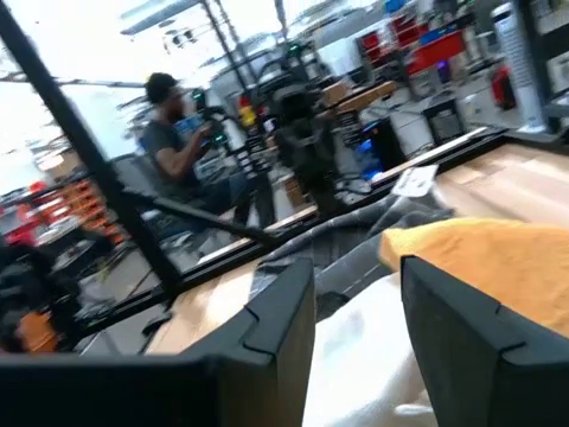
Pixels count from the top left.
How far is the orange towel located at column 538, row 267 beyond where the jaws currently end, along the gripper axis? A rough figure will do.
3 in.

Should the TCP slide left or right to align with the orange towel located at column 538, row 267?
Right.

